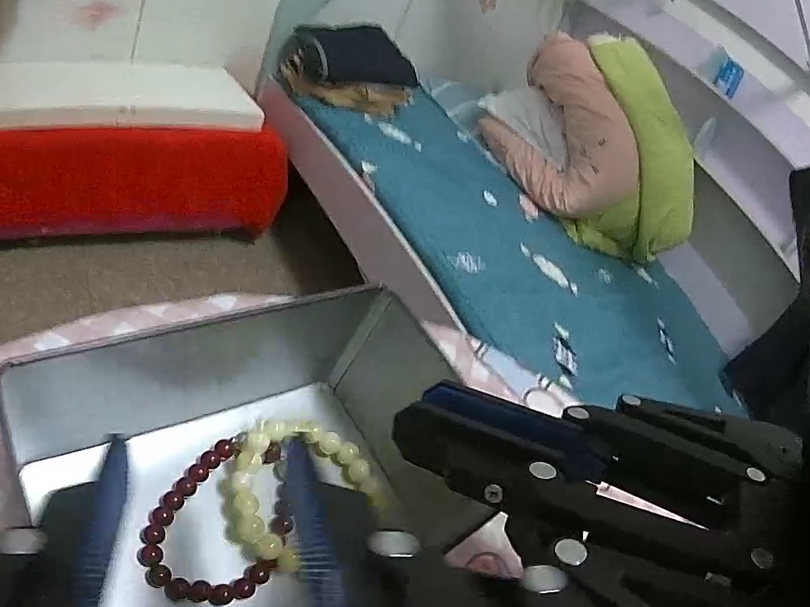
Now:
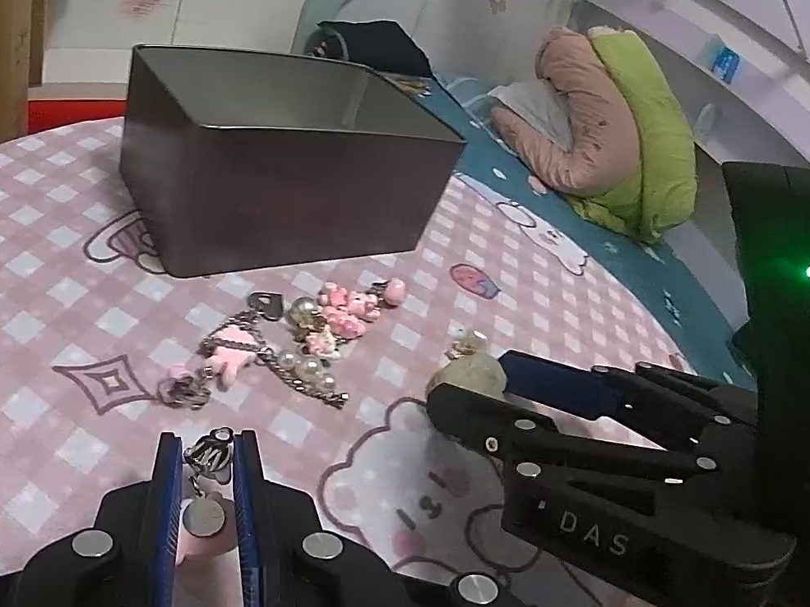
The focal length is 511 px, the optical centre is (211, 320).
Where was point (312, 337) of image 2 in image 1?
out of view
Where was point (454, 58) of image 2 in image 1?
[440, 60]
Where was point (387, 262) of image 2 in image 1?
hidden
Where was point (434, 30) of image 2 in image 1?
[419, 30]
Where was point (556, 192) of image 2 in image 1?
[548, 215]
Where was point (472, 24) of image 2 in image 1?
[459, 24]
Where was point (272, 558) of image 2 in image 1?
on the gripper
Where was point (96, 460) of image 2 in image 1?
out of view
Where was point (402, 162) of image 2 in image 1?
hidden
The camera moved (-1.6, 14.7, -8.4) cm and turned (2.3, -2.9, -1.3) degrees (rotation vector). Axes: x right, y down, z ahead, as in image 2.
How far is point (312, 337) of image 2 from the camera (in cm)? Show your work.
Match in image 1: out of view, so can't triangulate
Depth by eye ≈ 18.9 cm
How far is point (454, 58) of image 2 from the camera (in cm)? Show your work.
Match in image 1: (440, 60)
Lens distortion: too large to triangulate
Depth by eye ≈ 153.7 cm
